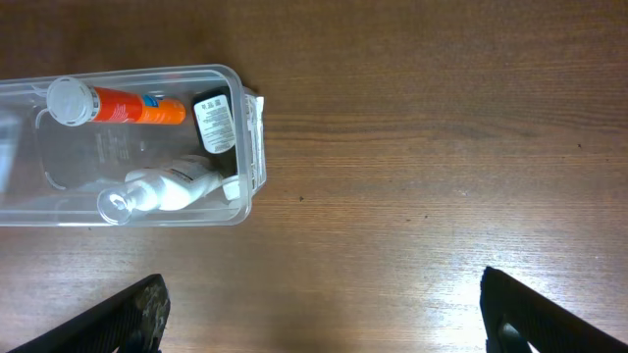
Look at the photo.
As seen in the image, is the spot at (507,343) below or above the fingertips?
below
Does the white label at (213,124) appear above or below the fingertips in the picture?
above
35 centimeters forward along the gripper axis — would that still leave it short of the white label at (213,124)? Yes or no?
no
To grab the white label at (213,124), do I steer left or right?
left
